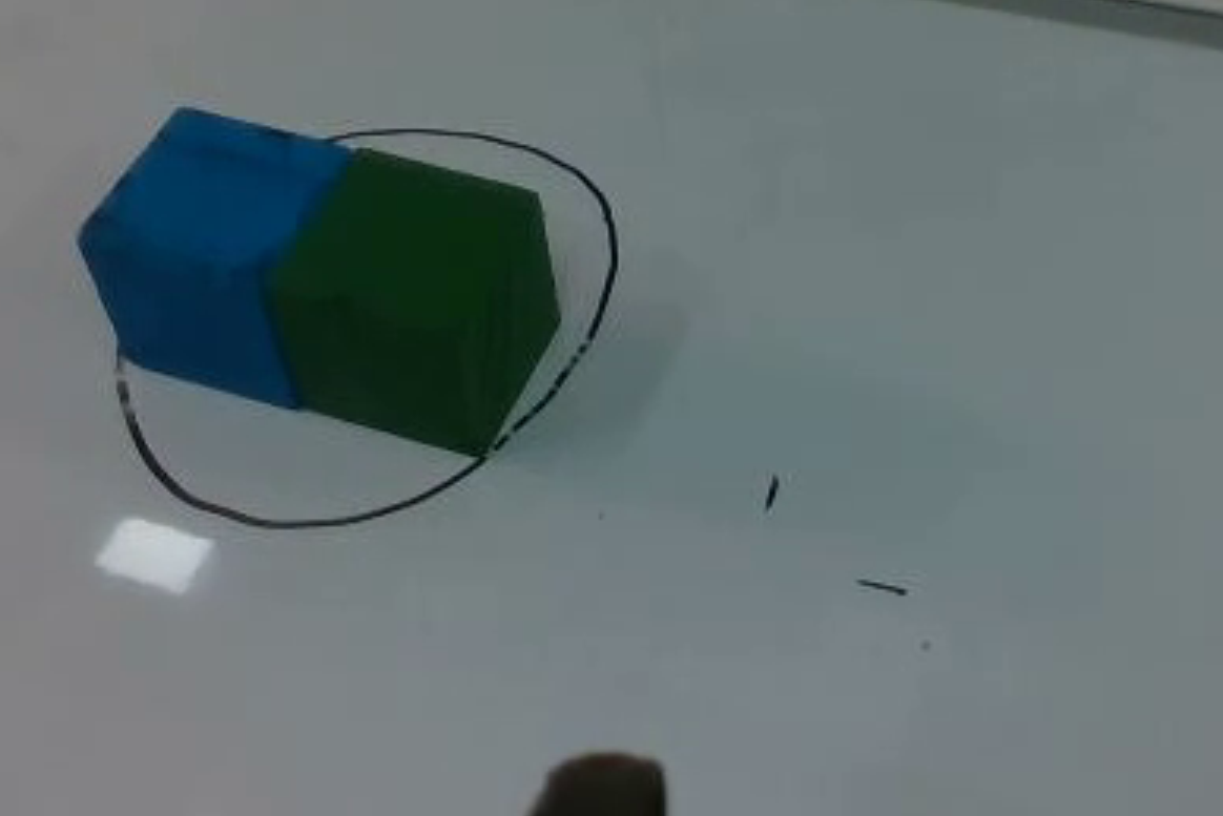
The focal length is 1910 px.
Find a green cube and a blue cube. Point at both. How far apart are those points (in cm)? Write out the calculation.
Green cube: pixel (411, 294), depth ≈ 43.7 cm
Blue cube: pixel (178, 247), depth ≈ 44.6 cm
Offset across the image ≈ 5.6 cm
Depth offset = 44.6 − 43.7 = 0.9 cm
Total distance = √(offset across the image² + depth offset²) = √(5.6² + 0.9²) = 5.7 cm
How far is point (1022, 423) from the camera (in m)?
0.47
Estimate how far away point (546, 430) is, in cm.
47.4
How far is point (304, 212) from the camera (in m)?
0.45
